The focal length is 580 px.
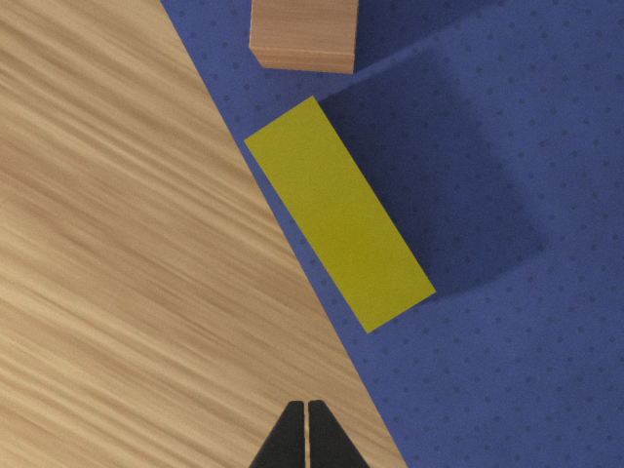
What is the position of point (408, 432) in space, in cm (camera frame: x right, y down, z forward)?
(5.8, 12.0, 34.8)

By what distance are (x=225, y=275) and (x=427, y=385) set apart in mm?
137

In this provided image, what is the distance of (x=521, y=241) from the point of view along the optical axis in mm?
334

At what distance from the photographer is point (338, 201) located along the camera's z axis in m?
0.306

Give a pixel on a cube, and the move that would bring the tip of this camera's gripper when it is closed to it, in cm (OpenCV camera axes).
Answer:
(304, 34), offset (-0.2, -13.8, 14.0)

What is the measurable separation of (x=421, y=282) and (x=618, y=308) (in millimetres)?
124

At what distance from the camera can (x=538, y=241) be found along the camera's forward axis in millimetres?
333

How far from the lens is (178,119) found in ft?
1.109

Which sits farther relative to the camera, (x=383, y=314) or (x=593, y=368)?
(x=593, y=368)

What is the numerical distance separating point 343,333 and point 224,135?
0.448 ft

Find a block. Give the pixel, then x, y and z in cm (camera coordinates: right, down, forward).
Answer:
(339, 214), at (1.5, -1.0, 30.7)

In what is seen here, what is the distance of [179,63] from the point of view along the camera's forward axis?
1.100 ft

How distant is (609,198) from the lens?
1.079 feet

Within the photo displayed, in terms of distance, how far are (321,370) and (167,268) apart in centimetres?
11.1

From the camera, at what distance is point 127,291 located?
349 millimetres

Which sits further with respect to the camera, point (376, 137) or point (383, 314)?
point (376, 137)

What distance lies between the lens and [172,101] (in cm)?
33.7

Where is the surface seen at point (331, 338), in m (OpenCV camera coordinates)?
(0.011, 0.063, 0.346)
